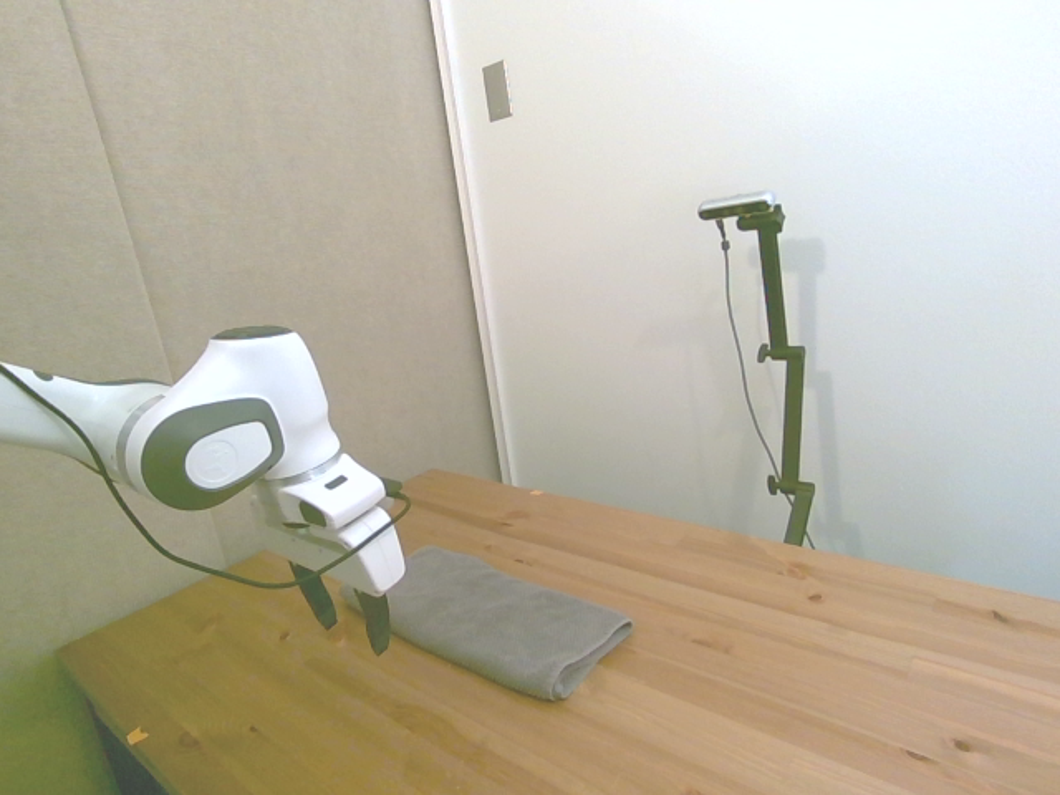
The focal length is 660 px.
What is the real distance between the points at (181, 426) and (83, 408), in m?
0.121
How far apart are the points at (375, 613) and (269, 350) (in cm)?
28.2
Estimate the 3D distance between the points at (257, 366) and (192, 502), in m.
0.121
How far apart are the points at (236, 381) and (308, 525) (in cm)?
16.2
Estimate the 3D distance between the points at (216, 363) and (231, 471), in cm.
9.3
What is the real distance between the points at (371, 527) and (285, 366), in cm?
16.3
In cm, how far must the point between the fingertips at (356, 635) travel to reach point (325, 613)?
4.5
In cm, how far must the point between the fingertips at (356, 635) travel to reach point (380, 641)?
5.1
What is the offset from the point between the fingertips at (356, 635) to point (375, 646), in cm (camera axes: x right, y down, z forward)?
3.0, -0.3, -4.2
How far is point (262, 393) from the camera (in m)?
0.562
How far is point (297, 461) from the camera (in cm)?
59.7
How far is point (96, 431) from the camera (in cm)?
56.0
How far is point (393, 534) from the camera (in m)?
0.616
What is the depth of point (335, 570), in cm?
64.3
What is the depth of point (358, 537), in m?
0.590
